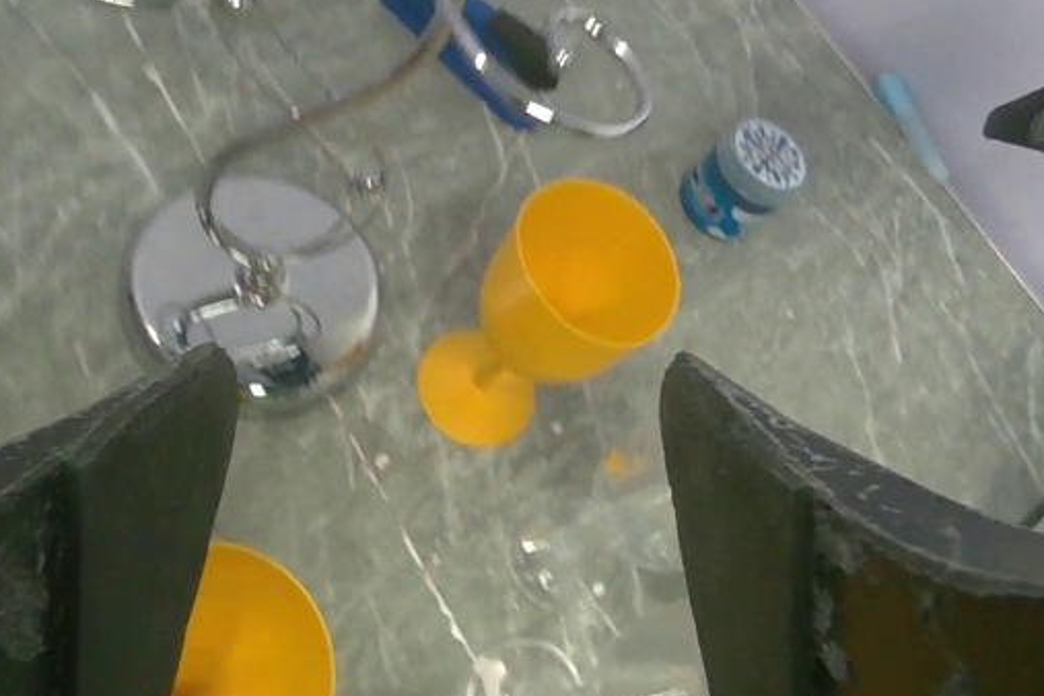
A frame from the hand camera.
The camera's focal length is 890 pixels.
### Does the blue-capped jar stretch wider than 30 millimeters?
yes

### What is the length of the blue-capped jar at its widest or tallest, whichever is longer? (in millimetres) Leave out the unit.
91

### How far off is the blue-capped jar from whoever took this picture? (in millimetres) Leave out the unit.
611

